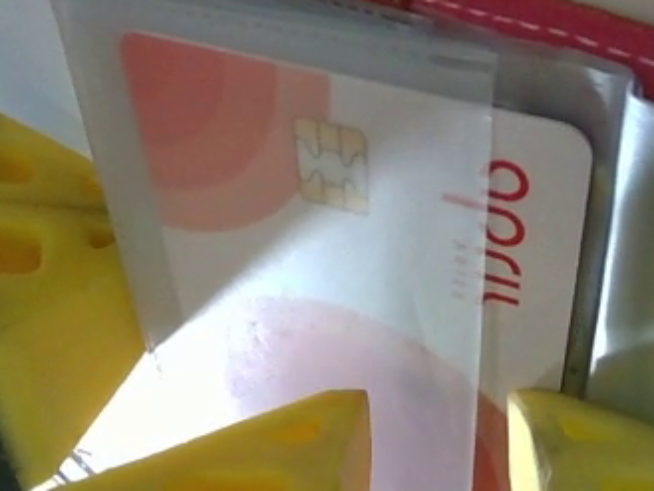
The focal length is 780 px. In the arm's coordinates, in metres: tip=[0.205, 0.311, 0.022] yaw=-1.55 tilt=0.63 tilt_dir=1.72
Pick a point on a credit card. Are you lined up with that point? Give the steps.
Credit card: pixel (321, 231)
Where the gripper would land if it went straight down: (451, 421)
Offset right in the image: about -0.017 m
Offset up in the image: about 0.023 m
Image right, in the arm's axes = (cos(yaw), sin(yaw)) = (cos(-1.55), sin(-1.55)) = (0.021, -1.000)
Image up, in the arm's axes = (-sin(yaw), cos(yaw)) = (1.000, 0.021)
Move = offset right * image right + offset up * image up = -0.017 * (0.021, -1.000) + 0.023 * (1.000, 0.021) = (0.023, 0.017) m
New position = tip + move = (0.205, 0.311) + (0.023, 0.017) = (0.228, 0.328) m
Distance to move = sqrt(0.023^2 + 0.017^2) = 0.029 m
Lined up (within 0.02 m)? 0.029 >= 0.02, so no
